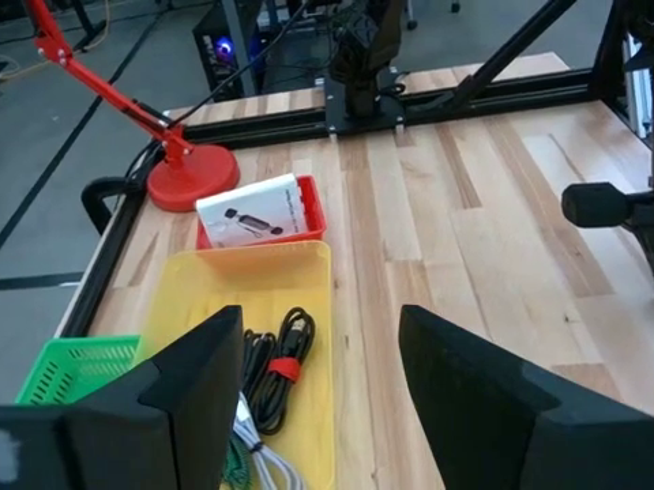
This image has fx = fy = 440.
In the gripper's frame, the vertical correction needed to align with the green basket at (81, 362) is 22 centimeters down.
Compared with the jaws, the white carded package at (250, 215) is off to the left.
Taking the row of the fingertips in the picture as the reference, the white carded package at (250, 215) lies above it.
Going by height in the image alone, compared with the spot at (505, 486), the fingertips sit higher.
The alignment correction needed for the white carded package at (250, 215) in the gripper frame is 5 centimeters to the left and 8 centimeters down.
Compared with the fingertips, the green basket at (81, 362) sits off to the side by 23 centimeters to the left.
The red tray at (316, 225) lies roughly 43 centimeters from the fingertips.
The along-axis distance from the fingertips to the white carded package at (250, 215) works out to 40 centimeters.
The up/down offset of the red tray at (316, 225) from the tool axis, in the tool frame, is 10 centimeters down.
